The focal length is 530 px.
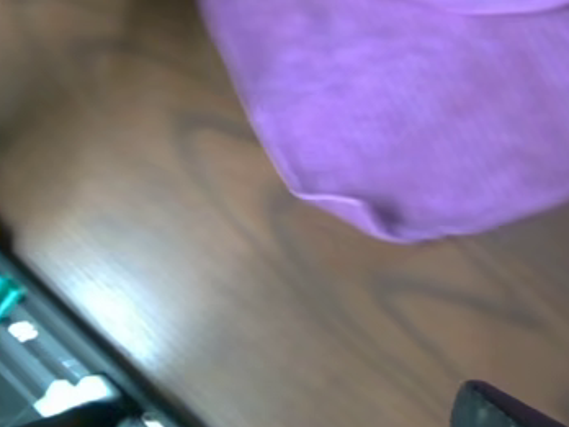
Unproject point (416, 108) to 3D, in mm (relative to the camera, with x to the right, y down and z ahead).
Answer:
(94, -76, 408)

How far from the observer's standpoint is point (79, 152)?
0.41 m

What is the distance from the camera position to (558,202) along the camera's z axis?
0.39 meters

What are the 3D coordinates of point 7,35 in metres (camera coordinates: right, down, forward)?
(-0.243, -0.157, 0.439)

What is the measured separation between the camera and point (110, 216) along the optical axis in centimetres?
40.1

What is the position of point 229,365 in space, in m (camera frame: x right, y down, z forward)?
(-0.040, 0.109, 0.376)

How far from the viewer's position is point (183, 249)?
39.4cm

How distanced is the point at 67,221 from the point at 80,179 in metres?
0.04

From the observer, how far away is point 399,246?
0.39m

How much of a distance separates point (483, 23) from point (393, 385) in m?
0.27

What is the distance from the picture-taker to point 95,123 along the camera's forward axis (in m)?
0.42

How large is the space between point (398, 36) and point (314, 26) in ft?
0.21

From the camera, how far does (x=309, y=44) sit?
423 millimetres

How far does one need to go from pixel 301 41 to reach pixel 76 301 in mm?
268

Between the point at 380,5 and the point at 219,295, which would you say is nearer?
the point at 219,295

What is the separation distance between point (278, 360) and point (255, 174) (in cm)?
13.8

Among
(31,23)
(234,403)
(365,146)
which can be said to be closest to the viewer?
(234,403)

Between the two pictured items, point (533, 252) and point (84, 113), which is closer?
point (533, 252)

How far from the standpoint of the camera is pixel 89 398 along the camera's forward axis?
0.35 meters

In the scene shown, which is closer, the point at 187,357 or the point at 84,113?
the point at 187,357

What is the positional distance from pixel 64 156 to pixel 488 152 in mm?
321

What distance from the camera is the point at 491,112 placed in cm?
40.7

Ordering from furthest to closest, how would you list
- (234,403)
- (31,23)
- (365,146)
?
(31,23)
(365,146)
(234,403)
